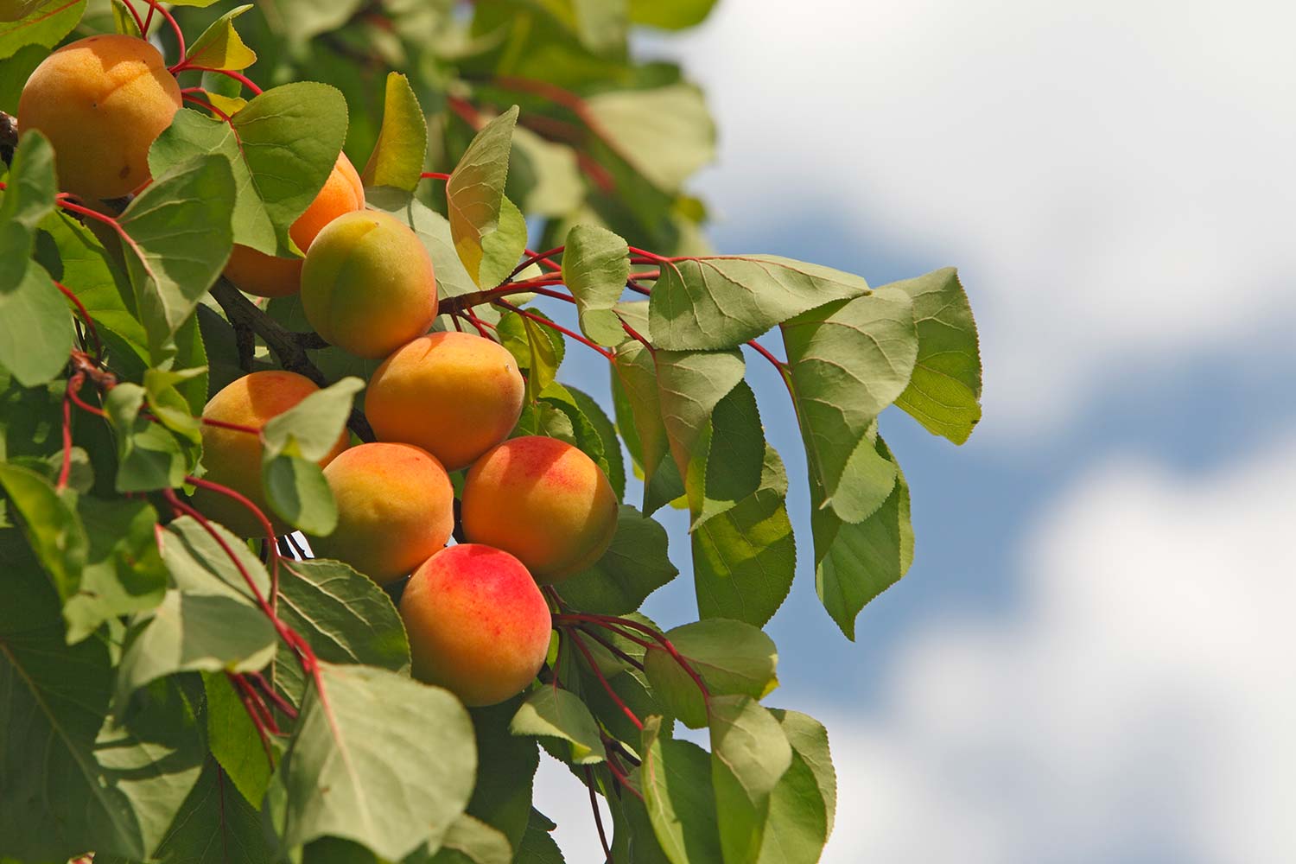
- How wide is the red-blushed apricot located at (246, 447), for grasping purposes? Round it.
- 4 cm
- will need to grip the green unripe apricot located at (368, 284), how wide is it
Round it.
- 4 cm
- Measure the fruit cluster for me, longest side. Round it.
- 22 cm
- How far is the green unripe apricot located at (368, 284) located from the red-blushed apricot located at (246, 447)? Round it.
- 6 cm
